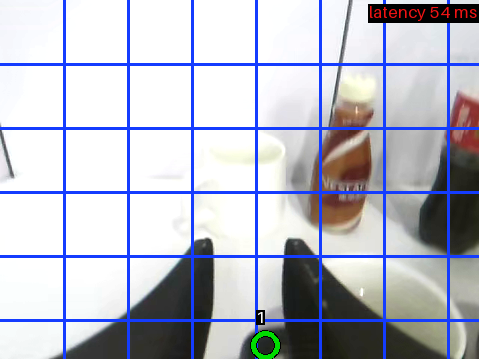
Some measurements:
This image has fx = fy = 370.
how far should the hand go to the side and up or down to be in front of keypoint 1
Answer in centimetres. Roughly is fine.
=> To face keypoint 1 head-on, the hand should translate 1 cm right and 8 cm down.
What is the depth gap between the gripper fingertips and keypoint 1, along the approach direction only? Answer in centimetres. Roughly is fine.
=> The remaining forward travel before the fingers are even with keypoint 1 is 5 cm.
